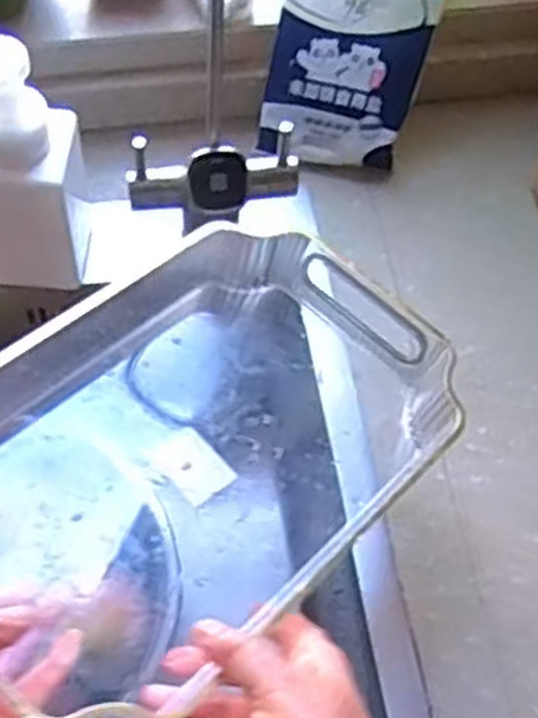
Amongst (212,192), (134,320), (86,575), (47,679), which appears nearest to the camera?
(47,679)

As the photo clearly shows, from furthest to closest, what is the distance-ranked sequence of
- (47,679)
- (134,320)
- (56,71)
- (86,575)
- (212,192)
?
1. (56,71)
2. (212,192)
3. (134,320)
4. (86,575)
5. (47,679)

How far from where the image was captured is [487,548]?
1.850ft

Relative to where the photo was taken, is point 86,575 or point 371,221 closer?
point 86,575

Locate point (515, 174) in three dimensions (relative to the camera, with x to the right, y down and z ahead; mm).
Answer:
(192, -143, 730)

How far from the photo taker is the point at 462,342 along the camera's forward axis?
647mm

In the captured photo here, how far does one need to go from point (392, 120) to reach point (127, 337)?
0.959ft

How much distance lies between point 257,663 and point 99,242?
0.42 metres

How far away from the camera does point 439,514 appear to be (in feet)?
1.88

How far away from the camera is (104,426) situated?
0.48 meters

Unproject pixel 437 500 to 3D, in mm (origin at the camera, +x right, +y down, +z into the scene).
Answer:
(109, 93, 580)

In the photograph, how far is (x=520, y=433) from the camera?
61.1 centimetres

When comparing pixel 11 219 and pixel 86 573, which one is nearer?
pixel 86 573

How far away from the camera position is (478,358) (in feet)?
2.10

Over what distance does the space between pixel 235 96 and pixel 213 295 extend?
0.22 metres

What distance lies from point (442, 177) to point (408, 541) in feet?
1.02

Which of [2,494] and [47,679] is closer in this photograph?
[47,679]

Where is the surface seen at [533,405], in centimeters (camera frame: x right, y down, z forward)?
(18.0, 3.3, 62.3)

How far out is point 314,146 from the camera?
2.307ft

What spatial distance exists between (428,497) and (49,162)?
32.4cm

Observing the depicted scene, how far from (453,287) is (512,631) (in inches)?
10.10

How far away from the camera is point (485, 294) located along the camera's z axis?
67.1 centimetres

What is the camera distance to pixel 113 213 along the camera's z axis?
704 millimetres
